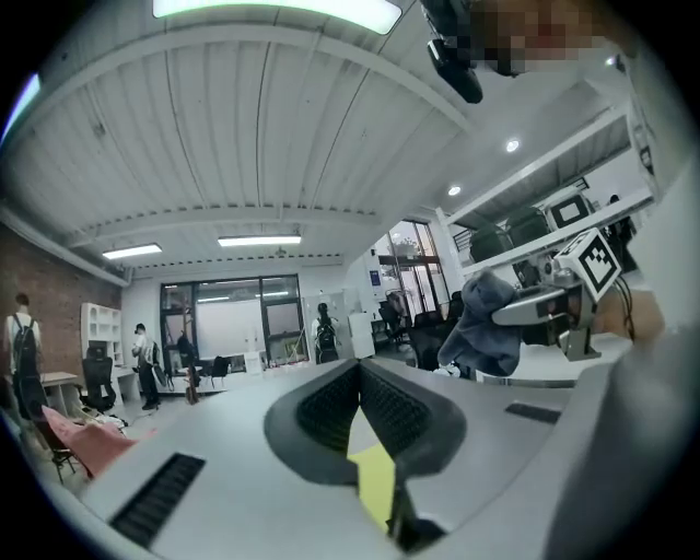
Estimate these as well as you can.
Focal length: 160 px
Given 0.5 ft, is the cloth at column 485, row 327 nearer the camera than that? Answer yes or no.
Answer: No.
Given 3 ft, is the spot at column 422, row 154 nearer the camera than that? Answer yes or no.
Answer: No.
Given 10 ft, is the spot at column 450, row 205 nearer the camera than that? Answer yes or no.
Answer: No.
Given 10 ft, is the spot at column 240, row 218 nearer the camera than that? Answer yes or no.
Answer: Yes.
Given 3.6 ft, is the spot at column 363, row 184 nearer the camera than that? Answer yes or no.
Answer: No.
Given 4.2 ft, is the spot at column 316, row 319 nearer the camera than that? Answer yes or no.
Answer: No.
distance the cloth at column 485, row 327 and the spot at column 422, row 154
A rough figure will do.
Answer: 7 ft.
